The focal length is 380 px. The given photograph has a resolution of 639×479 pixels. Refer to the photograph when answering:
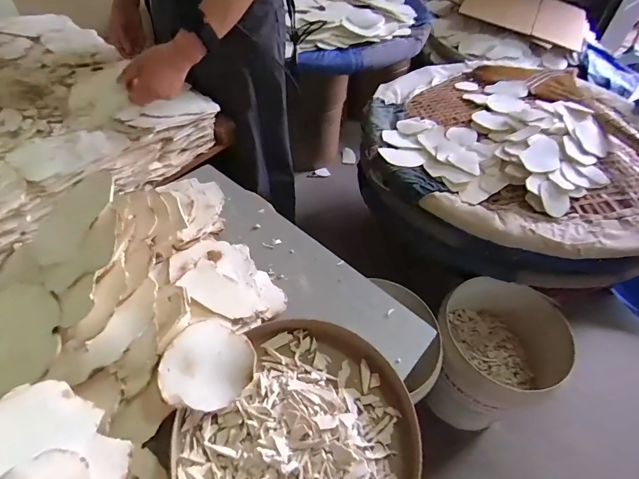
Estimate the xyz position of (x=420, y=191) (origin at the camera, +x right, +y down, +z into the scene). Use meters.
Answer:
(0.231, -0.109, 0.853)

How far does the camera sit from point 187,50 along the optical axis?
601 millimetres

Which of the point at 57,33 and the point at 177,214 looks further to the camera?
the point at 57,33

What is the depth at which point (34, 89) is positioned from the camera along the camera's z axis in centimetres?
82.0

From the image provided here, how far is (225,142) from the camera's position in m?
0.865

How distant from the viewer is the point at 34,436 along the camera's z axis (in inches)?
16.62

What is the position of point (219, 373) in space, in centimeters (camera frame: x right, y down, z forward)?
(-13.0, 17.4, 49.3)

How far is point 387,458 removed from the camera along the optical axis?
485mm

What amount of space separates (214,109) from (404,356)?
61.9 centimetres

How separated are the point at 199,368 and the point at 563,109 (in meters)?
1.022

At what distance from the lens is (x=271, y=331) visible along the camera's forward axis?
572mm

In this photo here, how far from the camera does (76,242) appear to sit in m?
0.519

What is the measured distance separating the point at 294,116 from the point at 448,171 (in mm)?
850

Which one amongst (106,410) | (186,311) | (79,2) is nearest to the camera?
(106,410)

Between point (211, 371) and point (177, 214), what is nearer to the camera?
point (211, 371)

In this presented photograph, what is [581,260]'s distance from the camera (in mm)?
731

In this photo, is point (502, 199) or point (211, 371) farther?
point (502, 199)

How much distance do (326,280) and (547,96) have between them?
2.819ft

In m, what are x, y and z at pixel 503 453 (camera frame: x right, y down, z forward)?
(0.479, 0.558, 0.963)

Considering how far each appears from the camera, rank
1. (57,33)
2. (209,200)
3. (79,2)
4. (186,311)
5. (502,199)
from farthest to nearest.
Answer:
(79,2) > (57,33) > (502,199) > (209,200) > (186,311)

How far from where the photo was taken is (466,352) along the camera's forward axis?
90.9 cm

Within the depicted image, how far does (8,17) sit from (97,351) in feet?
3.338

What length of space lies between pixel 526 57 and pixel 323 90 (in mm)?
878
